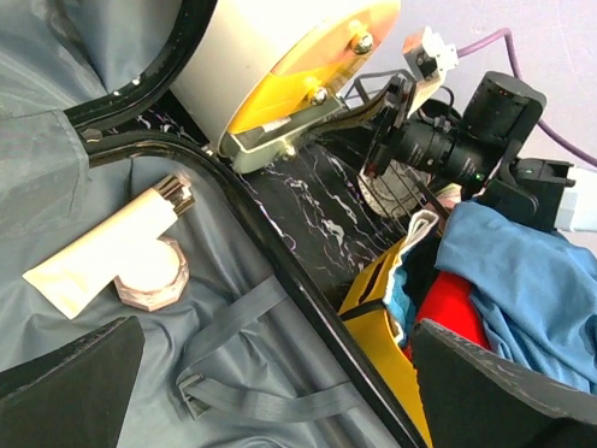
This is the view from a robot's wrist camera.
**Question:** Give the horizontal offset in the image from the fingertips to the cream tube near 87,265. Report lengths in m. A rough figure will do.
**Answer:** Best guess: 0.16 meters left.

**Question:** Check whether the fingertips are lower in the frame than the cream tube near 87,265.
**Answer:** Yep.

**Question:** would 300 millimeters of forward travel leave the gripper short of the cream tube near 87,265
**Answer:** nope

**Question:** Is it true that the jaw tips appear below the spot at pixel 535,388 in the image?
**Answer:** Nope.

